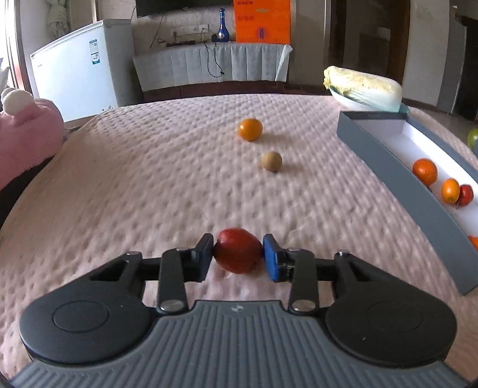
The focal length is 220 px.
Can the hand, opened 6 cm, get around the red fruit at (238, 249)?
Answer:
Yes.
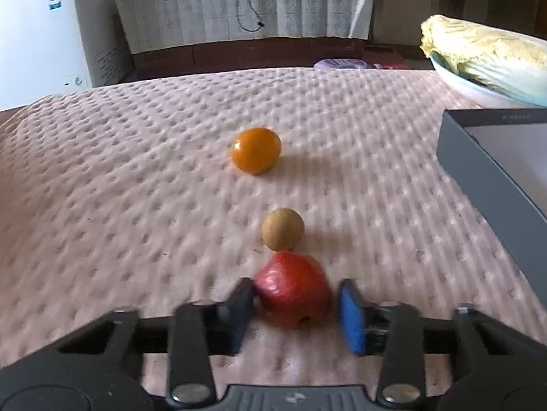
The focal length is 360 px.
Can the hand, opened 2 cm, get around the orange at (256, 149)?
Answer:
No.
